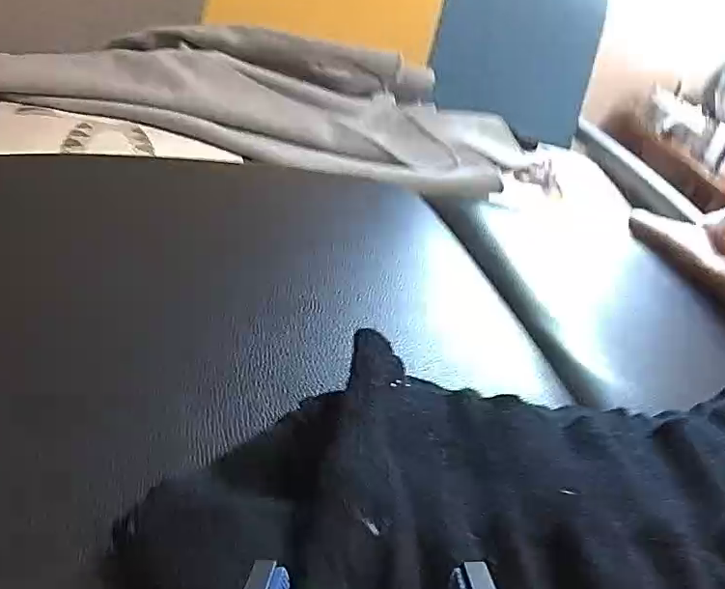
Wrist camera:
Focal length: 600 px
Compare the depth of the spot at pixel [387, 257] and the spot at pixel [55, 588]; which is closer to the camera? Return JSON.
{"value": "spot at pixel [55, 588]"}
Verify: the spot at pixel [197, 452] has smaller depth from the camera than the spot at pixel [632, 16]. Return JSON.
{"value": true}
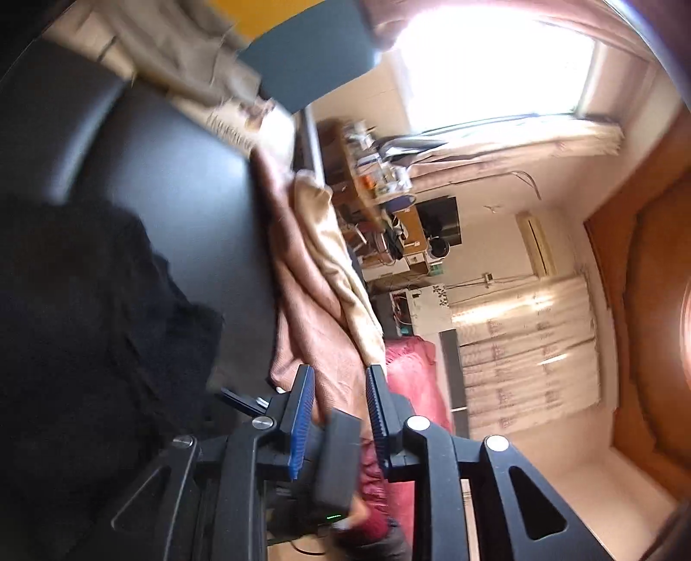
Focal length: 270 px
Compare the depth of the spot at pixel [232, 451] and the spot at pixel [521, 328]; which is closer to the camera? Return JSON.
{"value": "spot at pixel [232, 451]"}
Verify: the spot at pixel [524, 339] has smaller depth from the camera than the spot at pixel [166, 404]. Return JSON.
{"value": false}
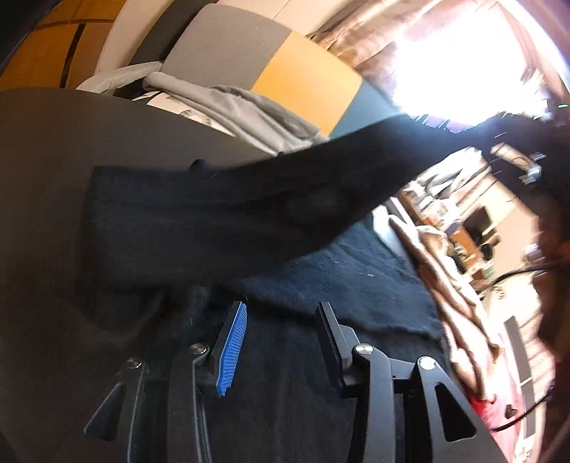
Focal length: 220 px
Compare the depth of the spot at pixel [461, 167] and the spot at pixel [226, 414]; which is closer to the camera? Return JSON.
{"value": "spot at pixel [226, 414]"}
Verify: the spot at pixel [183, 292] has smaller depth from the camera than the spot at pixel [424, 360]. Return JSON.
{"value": false}
